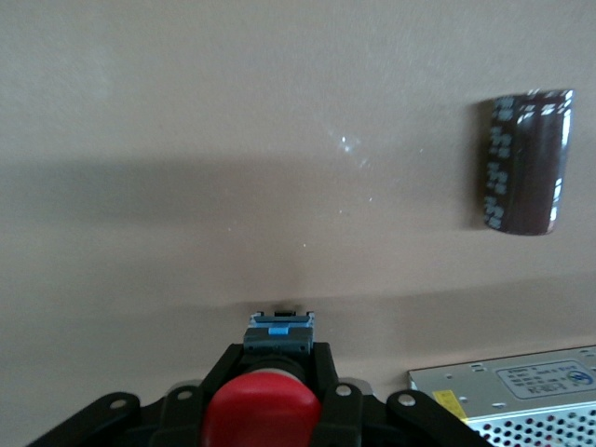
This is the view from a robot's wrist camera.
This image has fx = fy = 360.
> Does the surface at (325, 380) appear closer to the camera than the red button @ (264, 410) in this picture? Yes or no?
No
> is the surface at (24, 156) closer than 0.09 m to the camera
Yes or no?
No
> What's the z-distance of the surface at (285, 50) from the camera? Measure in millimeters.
157 mm
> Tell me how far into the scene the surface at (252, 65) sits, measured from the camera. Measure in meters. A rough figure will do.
0.16 m
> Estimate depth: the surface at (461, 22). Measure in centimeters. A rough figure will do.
16 cm
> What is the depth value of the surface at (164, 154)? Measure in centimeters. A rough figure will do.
17 cm
